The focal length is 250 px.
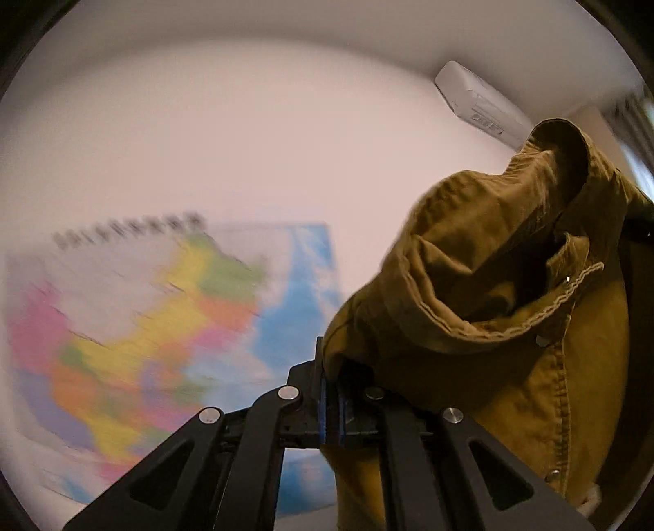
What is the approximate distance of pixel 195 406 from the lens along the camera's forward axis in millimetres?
355

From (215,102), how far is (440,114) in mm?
812

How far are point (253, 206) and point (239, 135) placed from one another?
202 millimetres

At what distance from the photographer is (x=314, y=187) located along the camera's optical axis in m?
0.508

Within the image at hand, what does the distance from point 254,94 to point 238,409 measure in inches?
29.23

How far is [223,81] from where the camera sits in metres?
0.508

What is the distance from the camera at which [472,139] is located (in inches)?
30.90

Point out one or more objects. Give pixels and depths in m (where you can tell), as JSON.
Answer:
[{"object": "mustard-yellow button shirt", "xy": [491, 286]}, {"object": "colourful wall map", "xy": [155, 327], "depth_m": 0.362}]

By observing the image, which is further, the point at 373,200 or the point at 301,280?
the point at 373,200

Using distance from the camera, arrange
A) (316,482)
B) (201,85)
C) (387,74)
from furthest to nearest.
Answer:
(387,74), (201,85), (316,482)

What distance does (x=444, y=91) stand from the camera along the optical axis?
759 mm

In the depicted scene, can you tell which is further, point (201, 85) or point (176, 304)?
point (201, 85)

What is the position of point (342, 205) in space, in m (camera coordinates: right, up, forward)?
(0.037, 0.162, 0.520)

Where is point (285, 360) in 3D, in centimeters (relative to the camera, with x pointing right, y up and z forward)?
(-7.0, -14.0, 42.1)

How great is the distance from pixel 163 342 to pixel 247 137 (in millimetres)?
464

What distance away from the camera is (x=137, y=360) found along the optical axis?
338mm

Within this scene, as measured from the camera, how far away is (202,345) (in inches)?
15.09

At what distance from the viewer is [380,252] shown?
1.708 feet
